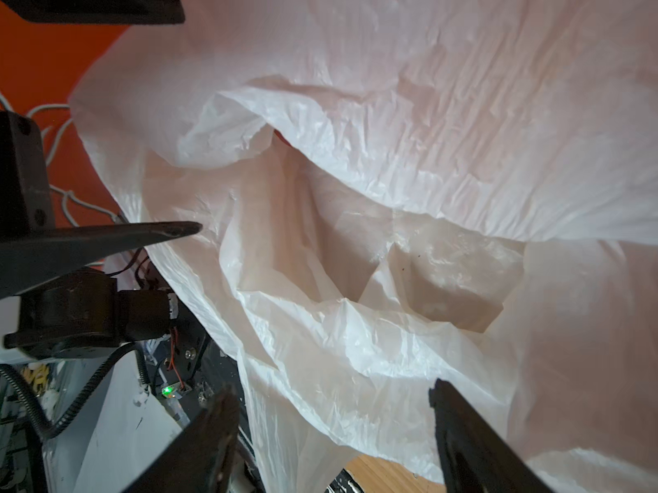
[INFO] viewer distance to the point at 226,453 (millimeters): 86
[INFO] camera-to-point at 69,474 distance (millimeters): 560
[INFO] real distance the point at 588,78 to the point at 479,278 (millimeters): 136
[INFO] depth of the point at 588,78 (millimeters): 70
